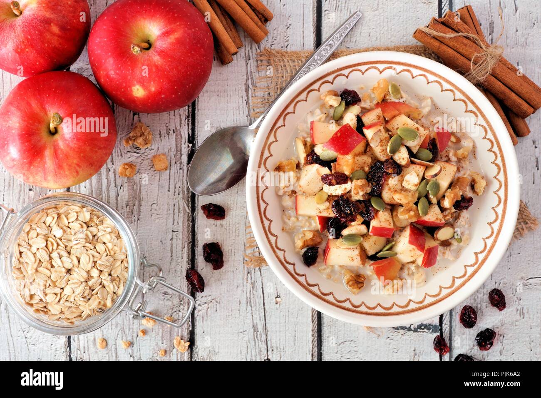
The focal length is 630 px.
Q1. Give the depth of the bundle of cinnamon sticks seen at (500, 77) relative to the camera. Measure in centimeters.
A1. around 40.2 cm

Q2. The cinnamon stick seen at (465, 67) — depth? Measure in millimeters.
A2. around 401 mm

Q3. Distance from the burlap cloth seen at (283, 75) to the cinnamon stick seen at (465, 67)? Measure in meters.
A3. around 0.116 m

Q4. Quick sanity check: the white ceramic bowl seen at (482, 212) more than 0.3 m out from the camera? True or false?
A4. true

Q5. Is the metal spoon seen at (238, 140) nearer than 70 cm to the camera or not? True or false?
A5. true

